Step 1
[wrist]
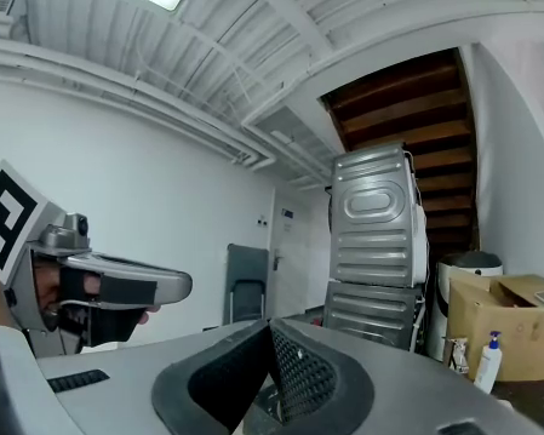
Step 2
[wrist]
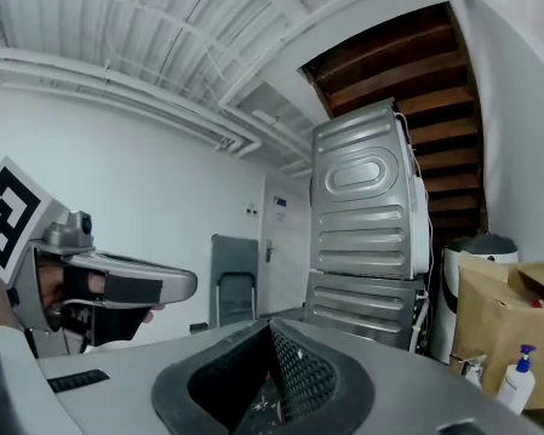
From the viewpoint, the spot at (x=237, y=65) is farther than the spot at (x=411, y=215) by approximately 0.78 meters.
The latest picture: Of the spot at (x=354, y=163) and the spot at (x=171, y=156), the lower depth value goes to the spot at (x=354, y=163).
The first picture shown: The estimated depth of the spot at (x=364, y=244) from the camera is 0.94 meters.
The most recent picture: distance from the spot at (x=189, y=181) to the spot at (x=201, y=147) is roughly 0.47 meters
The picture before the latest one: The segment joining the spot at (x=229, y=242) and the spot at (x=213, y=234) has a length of 0.24 meters.
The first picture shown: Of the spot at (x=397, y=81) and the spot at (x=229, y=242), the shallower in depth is the spot at (x=397, y=81).
